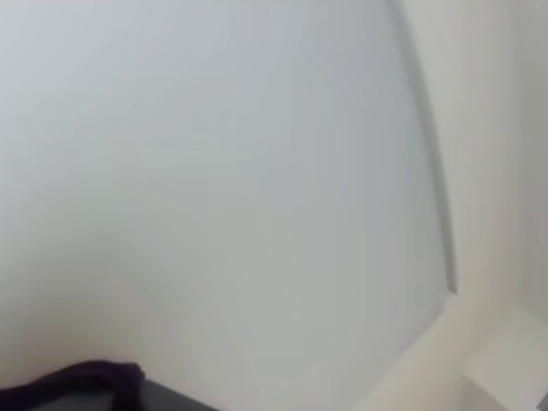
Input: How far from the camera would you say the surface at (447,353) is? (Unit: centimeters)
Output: 153.9 centimeters
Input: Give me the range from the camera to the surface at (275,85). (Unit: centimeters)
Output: 70.3 centimeters
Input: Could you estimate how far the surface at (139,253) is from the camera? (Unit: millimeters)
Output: 650 millimeters
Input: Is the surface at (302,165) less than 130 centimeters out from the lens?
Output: yes
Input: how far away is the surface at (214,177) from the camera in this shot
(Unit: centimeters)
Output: 68.6 centimeters
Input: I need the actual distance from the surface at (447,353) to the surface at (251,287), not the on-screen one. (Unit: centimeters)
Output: 99.6 centimeters
